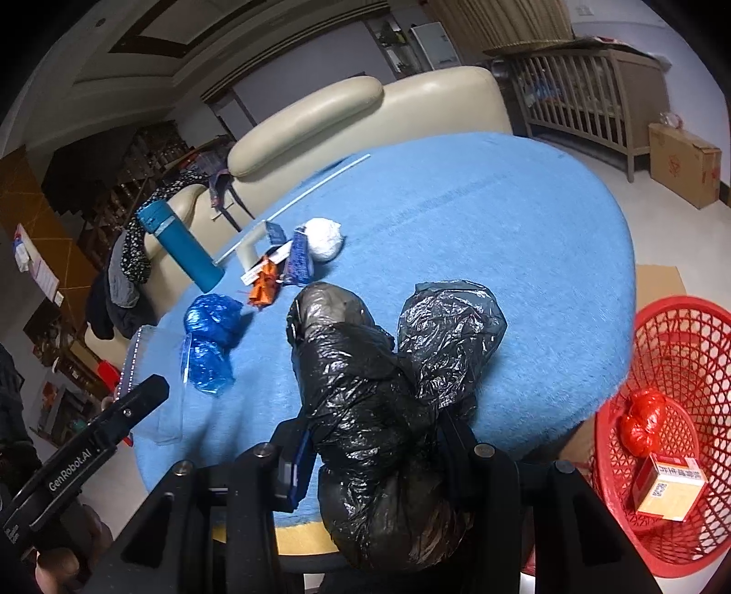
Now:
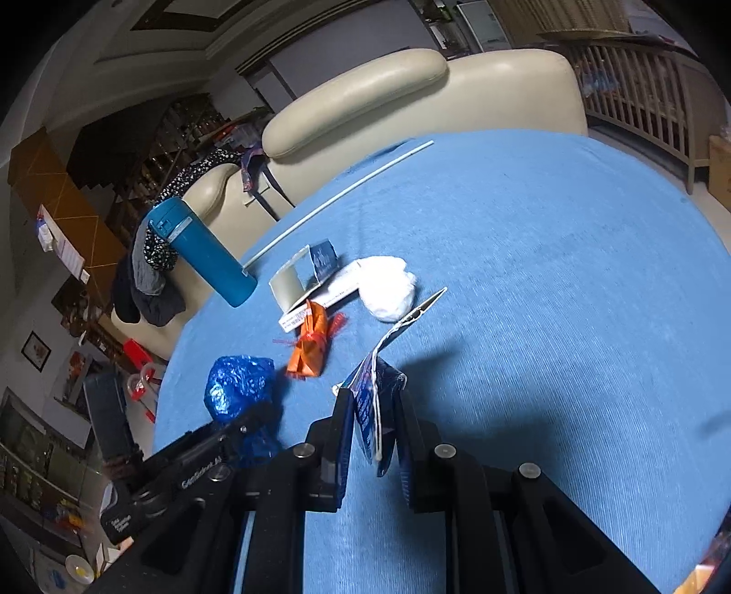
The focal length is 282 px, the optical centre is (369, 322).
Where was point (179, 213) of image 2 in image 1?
[164, 213]
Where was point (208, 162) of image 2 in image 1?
[180, 183]
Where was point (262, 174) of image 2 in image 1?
[227, 191]
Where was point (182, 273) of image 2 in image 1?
[154, 286]
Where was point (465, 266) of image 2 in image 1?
[372, 224]
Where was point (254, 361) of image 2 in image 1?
[223, 296]
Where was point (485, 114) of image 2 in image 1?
[414, 127]
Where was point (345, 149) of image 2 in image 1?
[297, 167]
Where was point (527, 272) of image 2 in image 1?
[413, 218]
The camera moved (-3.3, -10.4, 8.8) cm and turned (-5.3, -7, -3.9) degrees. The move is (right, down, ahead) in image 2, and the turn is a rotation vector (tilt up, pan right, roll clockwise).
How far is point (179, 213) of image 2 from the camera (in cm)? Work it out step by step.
Same point in image 1: (164, 213)
Lens distortion: too large to triangulate
Depth by eye ≈ 33.0 cm
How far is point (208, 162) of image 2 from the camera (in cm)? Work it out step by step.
Same point in image 1: (180, 183)
Lens distortion: too large to triangulate
Depth by eye ≈ 73.6 cm
